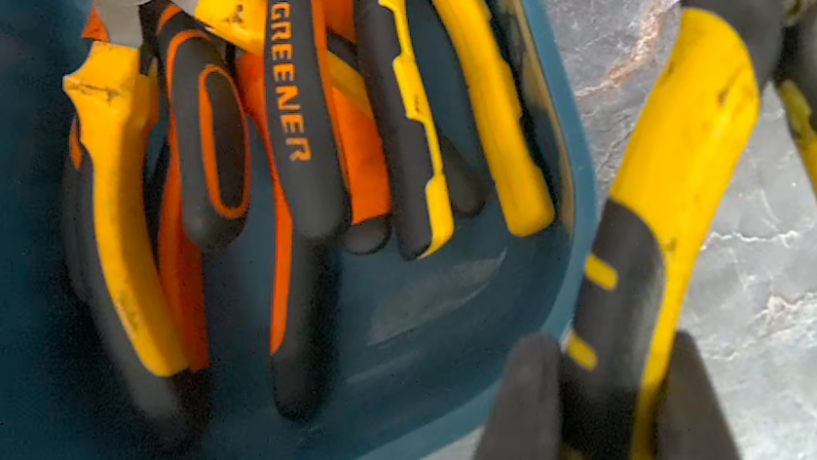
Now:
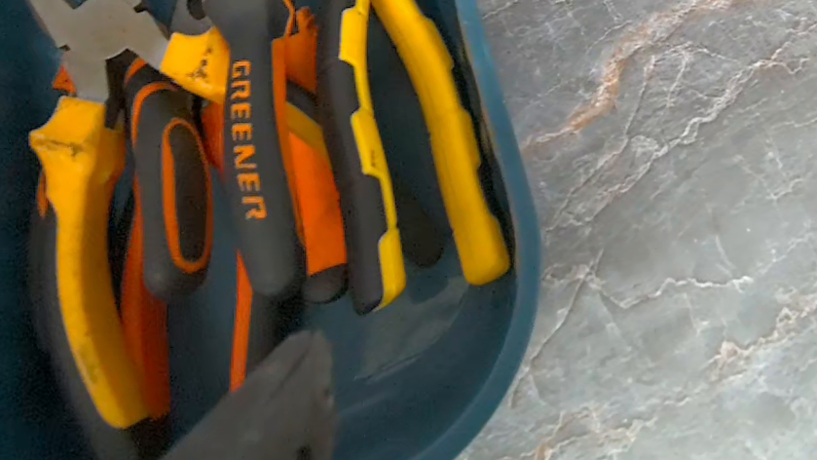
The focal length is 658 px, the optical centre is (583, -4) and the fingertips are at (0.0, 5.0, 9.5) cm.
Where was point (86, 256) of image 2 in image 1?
[123, 203]
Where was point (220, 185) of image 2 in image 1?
[258, 133]
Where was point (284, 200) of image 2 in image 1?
[329, 142]
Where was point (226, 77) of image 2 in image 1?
[264, 21]
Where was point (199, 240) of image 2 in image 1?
[238, 188]
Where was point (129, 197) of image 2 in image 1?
[164, 146]
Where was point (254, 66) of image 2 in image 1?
[294, 8]
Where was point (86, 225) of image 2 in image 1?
[122, 171]
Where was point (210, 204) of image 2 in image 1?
[248, 153]
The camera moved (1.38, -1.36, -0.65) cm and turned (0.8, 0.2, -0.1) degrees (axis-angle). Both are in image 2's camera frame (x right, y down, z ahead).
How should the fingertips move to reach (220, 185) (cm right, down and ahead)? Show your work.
In image 1: (258, 133)
Lens distortion: small, but non-square pixels can throw off triangulation
Depth by eye ≈ 22.0 cm
Right of the camera ≈ -12.2 cm
Down from the camera ≈ 5.9 cm
From the fingertips = (right, down, depth) - fingertips = (-12.2, 5.9, 22.0) - (0.0, 5.0, 9.5) = (-12.2, 0.9, 12.5) cm
Between the fingers? no
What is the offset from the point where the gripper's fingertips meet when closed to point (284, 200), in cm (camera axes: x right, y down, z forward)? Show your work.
In image 1: (329, 142)
Lens distortion: small, but non-square pixels can throw off triangulation
Depth by eye ≈ 18.0 cm
Right of the camera ≈ -8.2 cm
Down from the camera ≈ 5.2 cm
From the fingertips = (right, down, depth) - fingertips = (-8.2, 5.2, 18.0) - (0.0, 5.0, 9.5) = (-8.2, 0.2, 8.5) cm
Between the fingers? no
